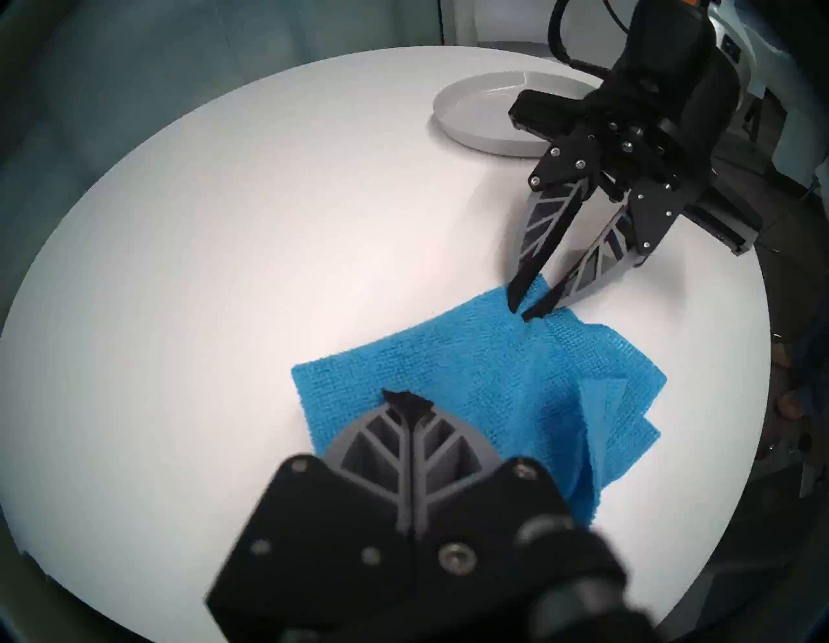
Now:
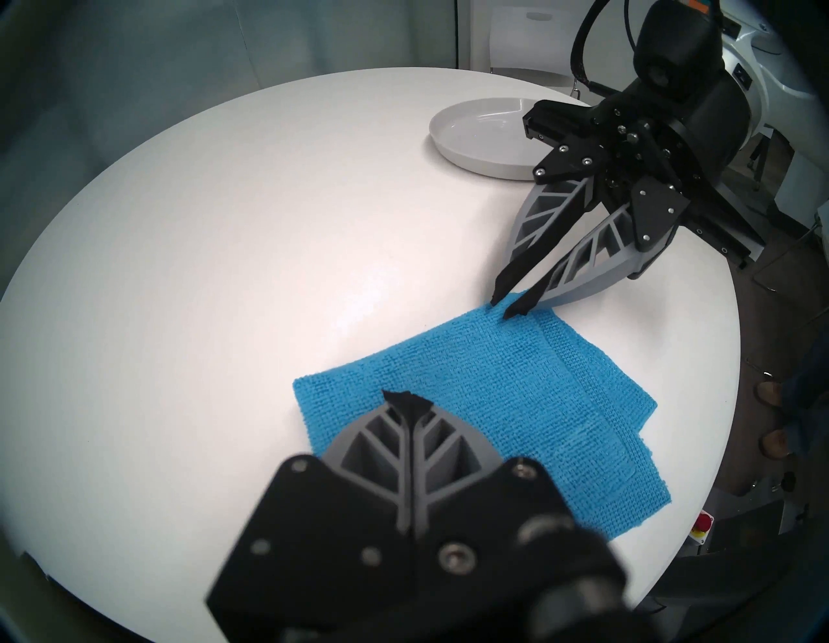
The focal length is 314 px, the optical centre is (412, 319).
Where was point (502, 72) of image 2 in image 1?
[493, 45]
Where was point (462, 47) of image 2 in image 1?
[446, 23]
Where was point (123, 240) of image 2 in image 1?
[124, 253]
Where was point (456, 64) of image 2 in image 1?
[442, 40]
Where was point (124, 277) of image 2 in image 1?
[131, 292]
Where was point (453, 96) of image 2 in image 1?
[450, 74]
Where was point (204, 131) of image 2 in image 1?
[195, 131]
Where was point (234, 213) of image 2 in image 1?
[239, 214]
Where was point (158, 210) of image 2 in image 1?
[157, 218]
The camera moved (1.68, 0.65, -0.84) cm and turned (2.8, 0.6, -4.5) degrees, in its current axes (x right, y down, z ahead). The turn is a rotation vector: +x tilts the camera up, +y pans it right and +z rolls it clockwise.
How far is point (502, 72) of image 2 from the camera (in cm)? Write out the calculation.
In image 1: (493, 45)
Lens distortion: too large to triangulate
Estimated depth ≈ 152.8 cm
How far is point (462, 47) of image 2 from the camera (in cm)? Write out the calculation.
In image 1: (446, 23)
Lens distortion: too large to triangulate
Estimated depth ≈ 153.9 cm
